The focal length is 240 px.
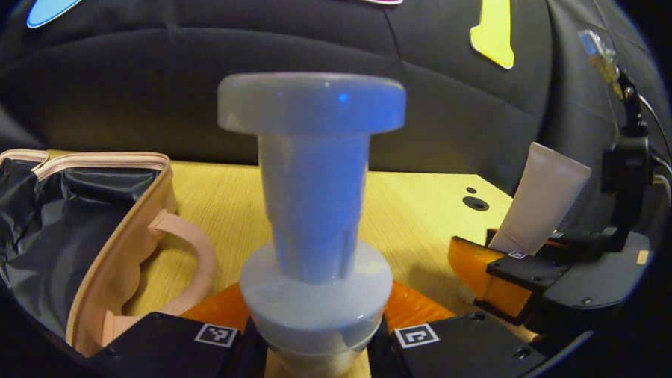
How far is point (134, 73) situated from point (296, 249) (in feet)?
1.27

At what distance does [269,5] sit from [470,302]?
17.37 inches

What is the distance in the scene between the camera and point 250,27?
230 millimetres

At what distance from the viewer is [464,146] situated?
0.48m

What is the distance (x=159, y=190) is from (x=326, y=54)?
0.927 ft

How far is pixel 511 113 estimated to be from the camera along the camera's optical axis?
1.448ft

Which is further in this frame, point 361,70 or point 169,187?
point 361,70

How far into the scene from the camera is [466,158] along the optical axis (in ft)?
1.67

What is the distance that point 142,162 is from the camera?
0.718 feet

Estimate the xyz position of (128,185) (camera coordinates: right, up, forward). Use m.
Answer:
(-0.250, -0.004, 0.214)

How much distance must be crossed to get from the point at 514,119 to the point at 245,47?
605mm

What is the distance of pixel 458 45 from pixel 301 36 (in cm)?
27.0

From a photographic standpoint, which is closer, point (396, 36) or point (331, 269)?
point (331, 269)

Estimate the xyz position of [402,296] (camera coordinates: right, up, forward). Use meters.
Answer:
(0.034, -0.063, 0.109)

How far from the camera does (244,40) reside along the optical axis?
0.24m

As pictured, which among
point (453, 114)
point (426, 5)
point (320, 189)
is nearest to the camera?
point (320, 189)

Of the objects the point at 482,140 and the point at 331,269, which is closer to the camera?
the point at 331,269

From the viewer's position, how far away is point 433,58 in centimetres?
31.7

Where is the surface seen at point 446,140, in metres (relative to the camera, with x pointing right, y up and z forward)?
(0.232, 0.108, 0.456)

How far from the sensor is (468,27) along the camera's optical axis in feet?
0.92

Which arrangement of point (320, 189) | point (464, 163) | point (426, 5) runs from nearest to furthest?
point (320, 189) → point (426, 5) → point (464, 163)

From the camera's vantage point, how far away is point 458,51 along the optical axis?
1.028ft

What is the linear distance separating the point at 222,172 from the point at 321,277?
14.22 inches
